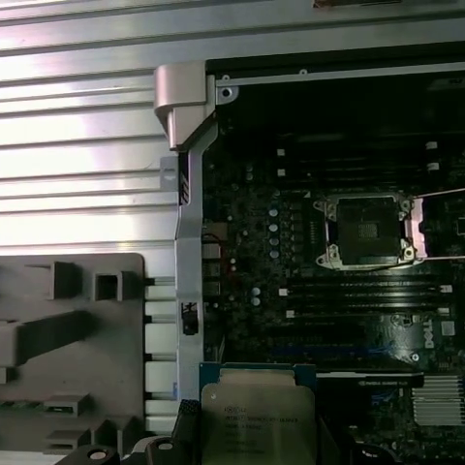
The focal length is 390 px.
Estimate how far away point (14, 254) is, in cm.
43.0
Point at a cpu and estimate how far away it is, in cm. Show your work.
Position in the image: (260, 418)
Endpoints: (201, 417), (317, 417)
Apparent size = 317 − 201 = 116 px
Real size ≈ 4.2 cm
Distance = focal length × real size ÷ apparent size = 390 × 4.2 ÷ 116 = 14.1 cm
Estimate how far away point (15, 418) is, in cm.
39.6
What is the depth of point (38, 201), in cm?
43.3
